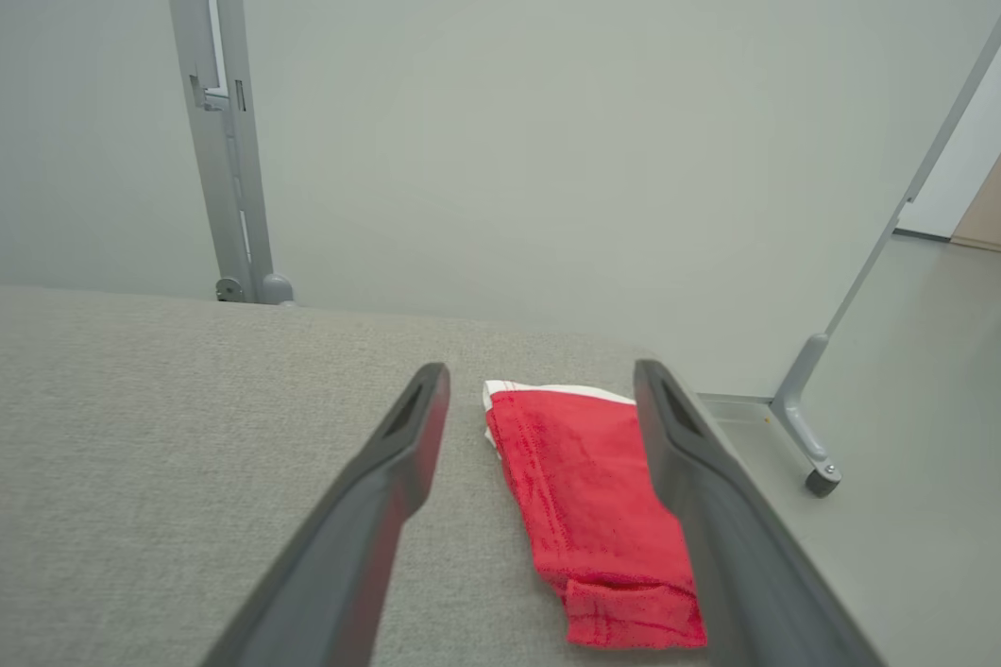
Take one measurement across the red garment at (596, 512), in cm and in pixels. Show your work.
Real size ≈ 15.0 cm
Edges: (553, 387), (642, 646)
Size in the image = √((642 − 553)² + (646 − 387)²) = 274 px
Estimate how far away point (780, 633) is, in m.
0.056
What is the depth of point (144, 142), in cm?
53.5
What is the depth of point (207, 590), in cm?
19.4
